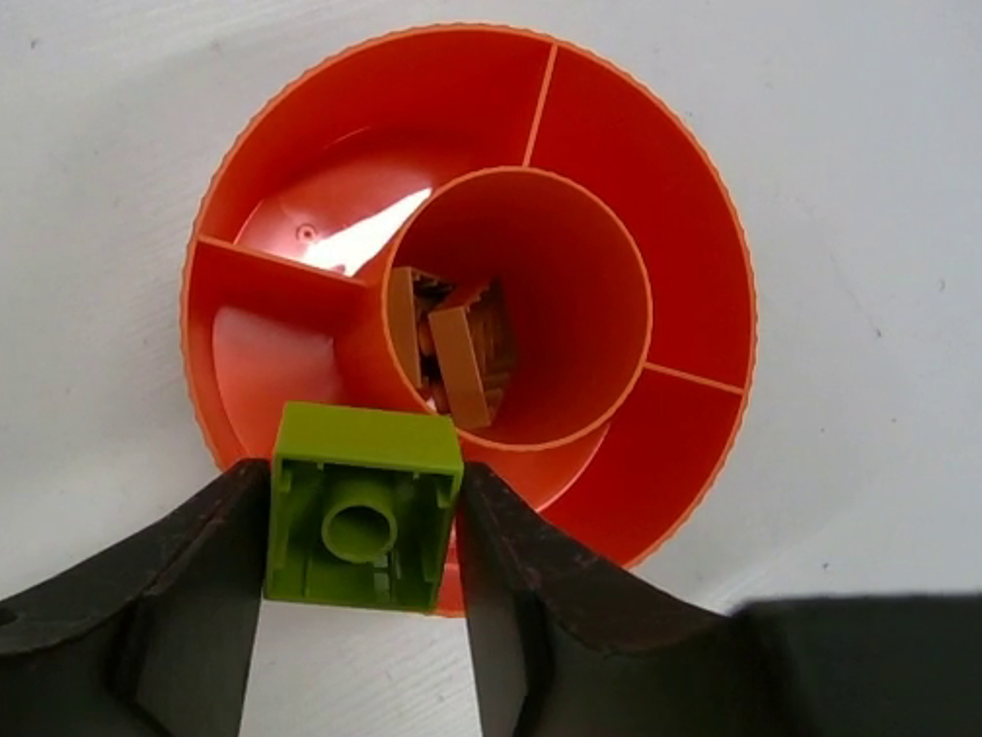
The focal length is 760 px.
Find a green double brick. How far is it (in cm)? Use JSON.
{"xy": [367, 480], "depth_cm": 14.0}
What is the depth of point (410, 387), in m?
0.163
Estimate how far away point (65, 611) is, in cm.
7.7
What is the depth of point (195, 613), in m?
0.099
